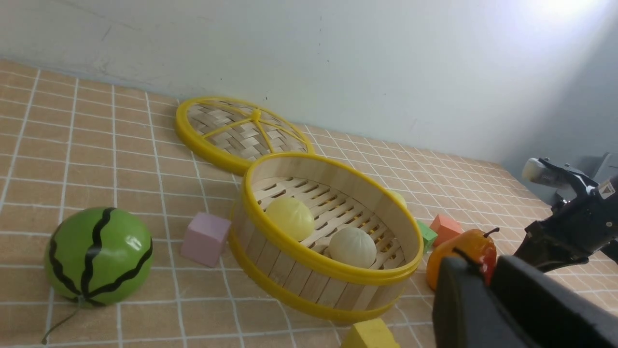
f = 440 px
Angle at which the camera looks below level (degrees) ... 26 degrees
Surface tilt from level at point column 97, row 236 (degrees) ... 17 degrees
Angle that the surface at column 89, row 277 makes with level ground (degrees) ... 74 degrees
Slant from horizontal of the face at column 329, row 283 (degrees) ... 88 degrees
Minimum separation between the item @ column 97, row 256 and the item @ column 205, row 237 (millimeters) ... 66mm
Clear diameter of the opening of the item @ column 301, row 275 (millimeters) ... 216mm
